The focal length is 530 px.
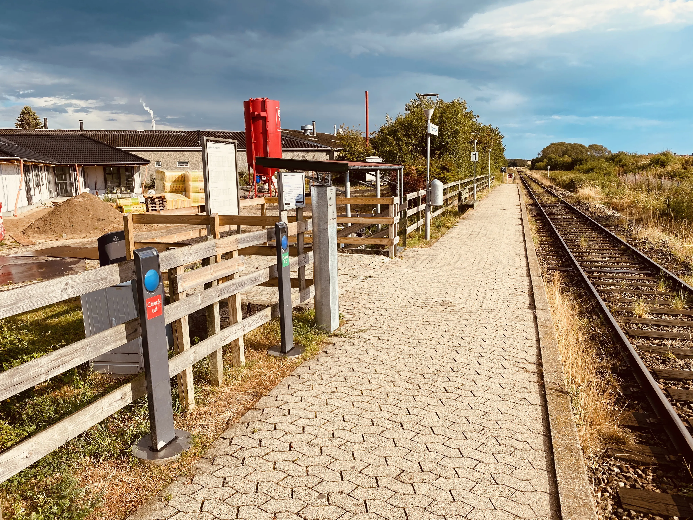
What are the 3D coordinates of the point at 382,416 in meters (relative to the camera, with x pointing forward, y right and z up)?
(4.11, 0.28, -1.21)

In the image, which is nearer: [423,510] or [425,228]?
[423,510]

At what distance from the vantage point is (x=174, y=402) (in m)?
4.27

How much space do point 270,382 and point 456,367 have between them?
5.89 ft

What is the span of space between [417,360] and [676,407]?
7.79 ft

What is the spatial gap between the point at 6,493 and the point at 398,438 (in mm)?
2442

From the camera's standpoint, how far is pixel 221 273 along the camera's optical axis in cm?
473

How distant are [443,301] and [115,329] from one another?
212 inches

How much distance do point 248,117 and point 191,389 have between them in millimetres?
19877

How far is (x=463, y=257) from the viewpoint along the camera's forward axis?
11.9 metres

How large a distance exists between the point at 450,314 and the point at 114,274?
4.87 m

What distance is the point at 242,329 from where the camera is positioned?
4863mm

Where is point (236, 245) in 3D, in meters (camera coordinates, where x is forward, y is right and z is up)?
(4.93, -1.02, 0.13)

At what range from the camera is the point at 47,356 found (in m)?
2.76

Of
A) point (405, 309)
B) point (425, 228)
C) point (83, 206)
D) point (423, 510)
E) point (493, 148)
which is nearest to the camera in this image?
point (423, 510)

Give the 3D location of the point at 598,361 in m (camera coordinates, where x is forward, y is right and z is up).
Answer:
(6.04, 2.86, -1.15)

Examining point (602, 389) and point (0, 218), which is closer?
point (602, 389)

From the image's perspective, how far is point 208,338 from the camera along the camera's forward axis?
4.36 metres

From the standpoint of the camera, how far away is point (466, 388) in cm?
467

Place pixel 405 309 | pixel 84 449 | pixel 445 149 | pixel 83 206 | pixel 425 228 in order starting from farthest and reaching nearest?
pixel 445 149 → pixel 83 206 → pixel 425 228 → pixel 405 309 → pixel 84 449

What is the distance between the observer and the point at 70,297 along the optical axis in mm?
2938

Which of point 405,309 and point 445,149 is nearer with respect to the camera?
point 405,309

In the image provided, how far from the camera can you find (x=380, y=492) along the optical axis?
123 inches
